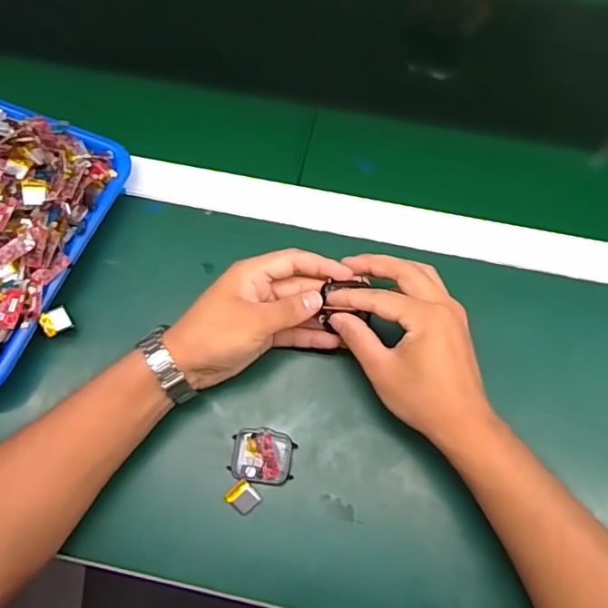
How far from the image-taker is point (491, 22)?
0.923 m

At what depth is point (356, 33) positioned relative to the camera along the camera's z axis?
40.74 inches

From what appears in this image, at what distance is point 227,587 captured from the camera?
0.364 m

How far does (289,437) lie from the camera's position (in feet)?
1.300

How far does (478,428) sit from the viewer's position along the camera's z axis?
13.07 inches

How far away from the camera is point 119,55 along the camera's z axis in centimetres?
118.9

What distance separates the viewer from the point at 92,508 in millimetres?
369

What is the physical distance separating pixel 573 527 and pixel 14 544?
0.348 m

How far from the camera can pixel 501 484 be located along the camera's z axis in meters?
0.324

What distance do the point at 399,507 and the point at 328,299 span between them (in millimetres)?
163

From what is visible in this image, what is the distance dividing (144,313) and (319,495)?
0.699 feet

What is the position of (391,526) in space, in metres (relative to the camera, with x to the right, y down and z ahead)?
(0.064, 0.162, 0.380)

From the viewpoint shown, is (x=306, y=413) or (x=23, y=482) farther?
(x=306, y=413)

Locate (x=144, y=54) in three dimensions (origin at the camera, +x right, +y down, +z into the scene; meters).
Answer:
(-0.357, -0.558, 1.167)

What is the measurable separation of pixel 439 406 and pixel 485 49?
84.8 cm

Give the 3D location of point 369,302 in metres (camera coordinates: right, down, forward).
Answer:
(0.045, -0.001, 0.357)

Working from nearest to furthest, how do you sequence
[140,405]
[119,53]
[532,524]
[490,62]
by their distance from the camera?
1. [532,524]
2. [140,405]
3. [490,62]
4. [119,53]

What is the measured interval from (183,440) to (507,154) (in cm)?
62.2

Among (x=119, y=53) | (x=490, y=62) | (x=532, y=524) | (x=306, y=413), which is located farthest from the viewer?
(x=119, y=53)

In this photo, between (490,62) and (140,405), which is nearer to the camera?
(140,405)

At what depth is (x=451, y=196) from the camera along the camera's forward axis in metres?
0.810

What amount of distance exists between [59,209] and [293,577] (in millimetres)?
338

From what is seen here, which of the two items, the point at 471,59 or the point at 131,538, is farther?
the point at 471,59
